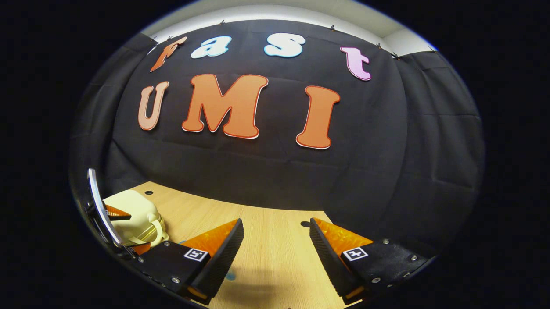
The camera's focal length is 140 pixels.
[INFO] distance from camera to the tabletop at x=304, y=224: 515 mm
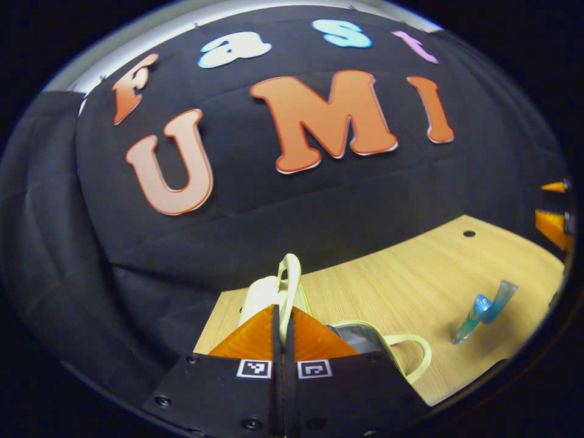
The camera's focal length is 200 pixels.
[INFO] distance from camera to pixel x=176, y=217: 562 mm
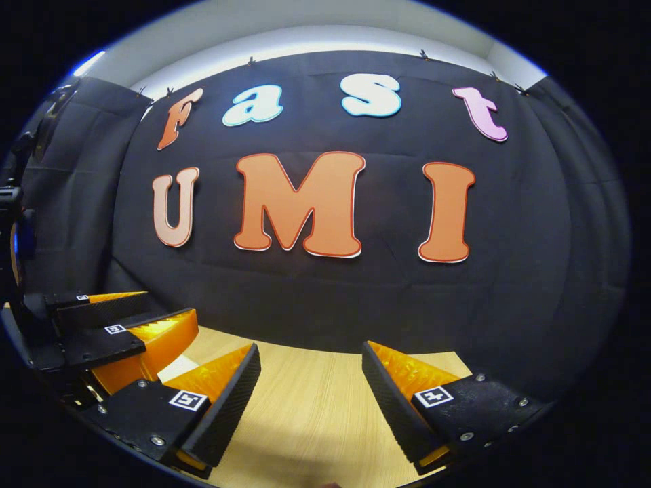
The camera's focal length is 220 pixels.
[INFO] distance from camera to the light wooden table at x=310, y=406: 358 mm
